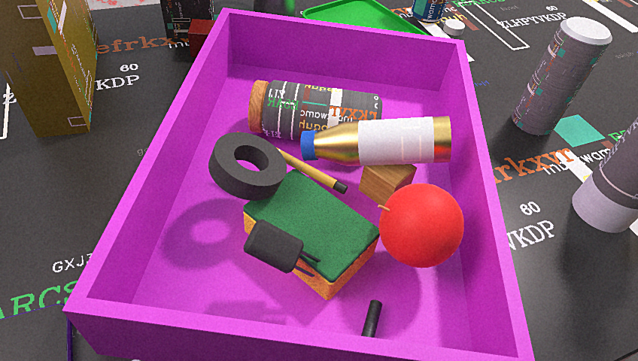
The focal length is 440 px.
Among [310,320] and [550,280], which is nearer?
[310,320]

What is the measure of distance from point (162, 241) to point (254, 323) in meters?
0.16

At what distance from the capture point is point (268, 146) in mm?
402

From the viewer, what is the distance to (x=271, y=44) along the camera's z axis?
0.56 meters

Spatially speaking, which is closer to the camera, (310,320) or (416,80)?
(310,320)

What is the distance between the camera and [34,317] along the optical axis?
334 mm

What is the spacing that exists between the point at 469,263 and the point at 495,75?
35.2 cm

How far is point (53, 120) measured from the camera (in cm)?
45.7

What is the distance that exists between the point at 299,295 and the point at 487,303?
0.494 feet

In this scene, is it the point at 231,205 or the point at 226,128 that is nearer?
the point at 231,205

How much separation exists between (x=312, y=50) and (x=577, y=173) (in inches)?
13.82

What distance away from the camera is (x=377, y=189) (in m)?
0.43

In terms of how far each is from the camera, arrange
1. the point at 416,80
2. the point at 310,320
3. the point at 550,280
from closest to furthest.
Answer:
1. the point at 310,320
2. the point at 550,280
3. the point at 416,80

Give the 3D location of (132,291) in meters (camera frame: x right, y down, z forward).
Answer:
(-0.151, 0.090, 0.351)

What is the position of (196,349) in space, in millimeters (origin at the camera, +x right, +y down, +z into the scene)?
(-84, 116, 298)

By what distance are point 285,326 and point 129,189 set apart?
0.17m

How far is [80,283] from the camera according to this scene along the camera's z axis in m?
0.28

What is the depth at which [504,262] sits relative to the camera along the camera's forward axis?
32.5cm

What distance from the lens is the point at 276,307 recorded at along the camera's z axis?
36.2 cm

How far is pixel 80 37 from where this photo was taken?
0.50 meters

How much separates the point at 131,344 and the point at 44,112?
0.913 ft

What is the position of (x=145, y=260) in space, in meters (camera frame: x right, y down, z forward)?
(-0.148, 0.068, 0.371)

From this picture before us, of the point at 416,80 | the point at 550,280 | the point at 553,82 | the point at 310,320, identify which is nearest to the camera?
the point at 310,320
